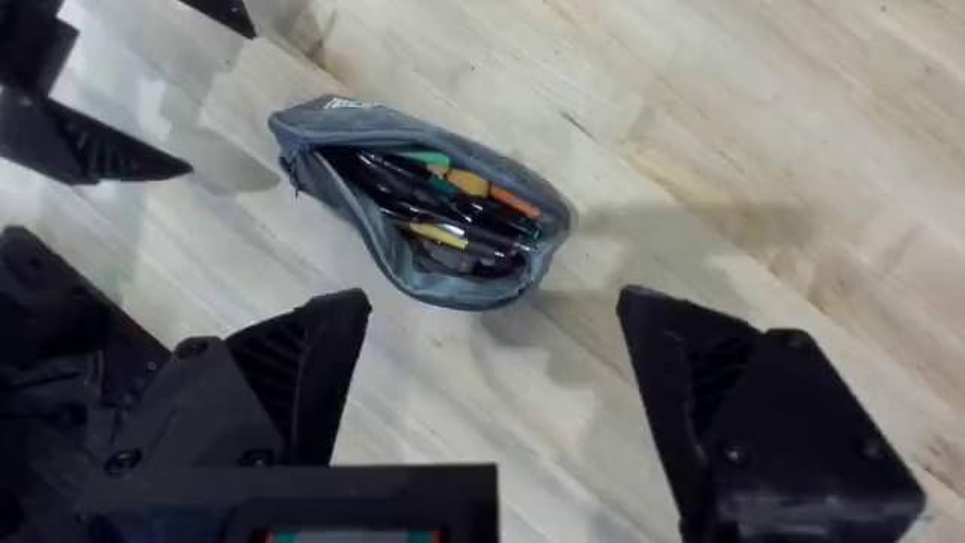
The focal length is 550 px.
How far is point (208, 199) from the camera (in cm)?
48.6
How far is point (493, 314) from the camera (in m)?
0.45
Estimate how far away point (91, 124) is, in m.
0.34
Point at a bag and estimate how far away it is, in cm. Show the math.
Pixel: (422, 205)
Endpoints: (272, 133), (546, 270)
Size in the image = √((546 - 272)² + (270 - 133)²) = 306 px
Actual size ≈ 22.0 cm
Distance = focal length · actual size / size in the image = 550 · 22.0 / 306 = 39.5 cm
